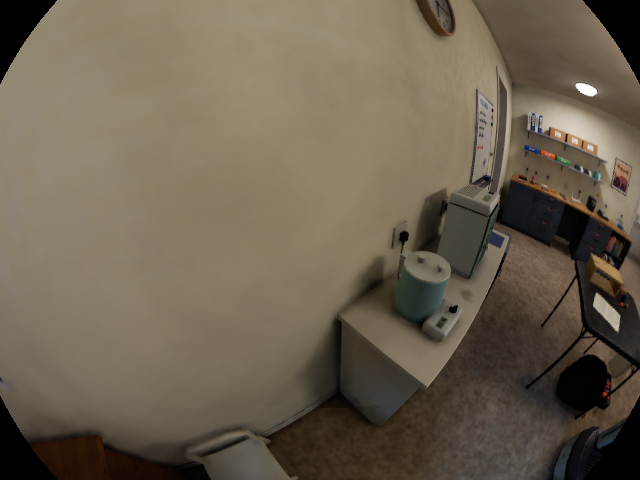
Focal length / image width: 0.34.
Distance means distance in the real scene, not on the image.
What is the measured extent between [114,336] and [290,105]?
56.0 cm

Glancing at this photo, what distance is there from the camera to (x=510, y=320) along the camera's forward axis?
1248 millimetres

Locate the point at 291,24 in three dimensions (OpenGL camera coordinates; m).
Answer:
(-0.051, 0.387, -0.243)

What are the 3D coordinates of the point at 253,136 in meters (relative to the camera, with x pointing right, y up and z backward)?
(-0.109, 0.169, -0.312)

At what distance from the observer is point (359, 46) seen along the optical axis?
33.7 centimetres

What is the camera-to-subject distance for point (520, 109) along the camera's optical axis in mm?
1930

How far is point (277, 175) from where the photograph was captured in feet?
1.208

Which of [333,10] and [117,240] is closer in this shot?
[117,240]

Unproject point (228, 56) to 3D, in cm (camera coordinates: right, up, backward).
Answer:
(-14.1, 28.3, -22.3)

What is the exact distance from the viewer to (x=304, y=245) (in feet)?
1.554

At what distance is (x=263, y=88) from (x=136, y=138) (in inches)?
8.40

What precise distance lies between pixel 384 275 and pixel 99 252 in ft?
2.716

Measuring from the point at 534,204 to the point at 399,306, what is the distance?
3.372 metres

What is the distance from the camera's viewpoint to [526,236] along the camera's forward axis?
7.530ft

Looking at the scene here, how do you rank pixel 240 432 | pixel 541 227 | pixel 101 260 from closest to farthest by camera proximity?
1. pixel 101 260
2. pixel 240 432
3. pixel 541 227

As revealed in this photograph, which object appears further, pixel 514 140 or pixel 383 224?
pixel 514 140

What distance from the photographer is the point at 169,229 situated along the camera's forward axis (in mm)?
283

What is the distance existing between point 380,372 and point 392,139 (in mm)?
713

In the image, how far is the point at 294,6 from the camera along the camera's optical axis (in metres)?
0.223

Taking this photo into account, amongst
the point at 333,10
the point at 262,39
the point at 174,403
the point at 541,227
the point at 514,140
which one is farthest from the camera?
the point at 514,140

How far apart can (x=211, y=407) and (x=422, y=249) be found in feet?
3.542

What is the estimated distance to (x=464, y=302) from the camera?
62.7 cm

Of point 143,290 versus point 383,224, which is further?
point 383,224
